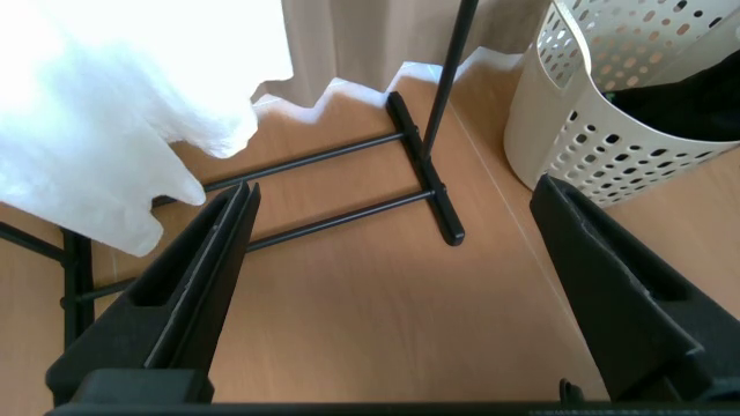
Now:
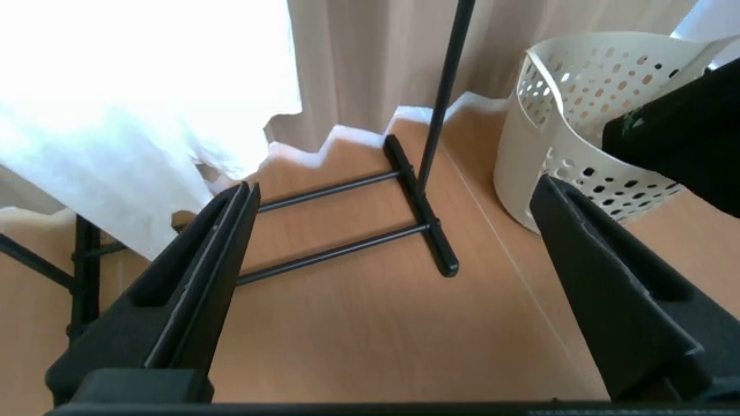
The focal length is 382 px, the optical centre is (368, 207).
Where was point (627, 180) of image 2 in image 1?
[654, 149]
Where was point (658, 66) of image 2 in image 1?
[698, 13]
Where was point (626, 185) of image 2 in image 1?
[652, 154]
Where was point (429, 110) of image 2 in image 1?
[438, 67]
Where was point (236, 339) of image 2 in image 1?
[235, 310]
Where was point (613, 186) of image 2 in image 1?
[638, 155]
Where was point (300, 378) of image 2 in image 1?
[301, 350]
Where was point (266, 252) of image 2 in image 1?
[263, 221]
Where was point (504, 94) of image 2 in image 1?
[522, 47]
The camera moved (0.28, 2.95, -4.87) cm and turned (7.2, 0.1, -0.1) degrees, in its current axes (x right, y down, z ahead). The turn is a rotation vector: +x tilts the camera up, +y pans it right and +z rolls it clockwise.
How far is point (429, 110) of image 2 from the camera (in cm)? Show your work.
In image 1: (438, 67)
Lens distortion: small
With the camera's turn undone = (438, 67) rotated by (-7.2, -0.1, 0.1) degrees = (435, 119)
Parallax in y = 119 - 110 = 9 px, too small to triangulate
Depth by eye ≈ 107.3 cm
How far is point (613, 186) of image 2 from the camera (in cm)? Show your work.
In image 1: (638, 155)
Lens distortion: small
With the camera's turn undone = (638, 155) rotated by (-7.2, -0.1, 0.1) degrees = (635, 204)
Parallax in x = 635 - 613 = 22 px
Pixels from centre = 635 - 368 = 267 px
Depth = (focal length × move right - pixels from centre × move ahead) / parallax = (382 × 0.28 - 267 × (-4.87)) / 22 = (106.96 - (-1300.29)) / 22 = 1407.25 / 22 = 64.0 cm
